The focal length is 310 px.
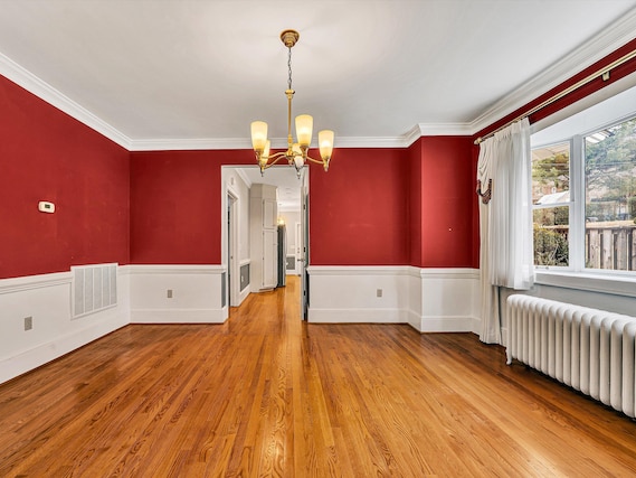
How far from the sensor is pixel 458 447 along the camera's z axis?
1.83 m

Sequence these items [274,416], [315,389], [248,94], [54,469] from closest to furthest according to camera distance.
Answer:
[54,469], [274,416], [315,389], [248,94]

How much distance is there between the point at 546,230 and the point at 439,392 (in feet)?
6.96

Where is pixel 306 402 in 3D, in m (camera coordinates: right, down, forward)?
(-0.09, 1.21, 2.34)

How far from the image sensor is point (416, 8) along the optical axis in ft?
6.82

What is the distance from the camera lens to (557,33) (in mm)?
2344

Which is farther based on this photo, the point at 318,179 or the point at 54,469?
the point at 318,179

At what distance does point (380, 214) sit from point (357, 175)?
678 millimetres

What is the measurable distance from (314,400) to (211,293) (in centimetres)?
280

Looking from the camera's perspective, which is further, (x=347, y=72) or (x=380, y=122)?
(x=380, y=122)

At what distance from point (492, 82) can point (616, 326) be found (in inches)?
91.4

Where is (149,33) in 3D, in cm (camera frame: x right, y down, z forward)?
(-123, -150, 227)

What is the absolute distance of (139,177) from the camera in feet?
15.3

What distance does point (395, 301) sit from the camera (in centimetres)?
468

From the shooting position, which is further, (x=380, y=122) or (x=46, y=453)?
(x=380, y=122)

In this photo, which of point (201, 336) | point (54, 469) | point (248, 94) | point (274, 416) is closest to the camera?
point (54, 469)

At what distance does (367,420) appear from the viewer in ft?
6.90

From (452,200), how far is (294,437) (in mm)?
3434

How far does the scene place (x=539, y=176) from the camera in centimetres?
344

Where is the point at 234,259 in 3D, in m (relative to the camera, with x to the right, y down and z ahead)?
(-1.63, 0.39, 6.04)

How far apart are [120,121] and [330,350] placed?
12.5 ft

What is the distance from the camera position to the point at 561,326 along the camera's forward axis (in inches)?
97.4

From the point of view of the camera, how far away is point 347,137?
453cm
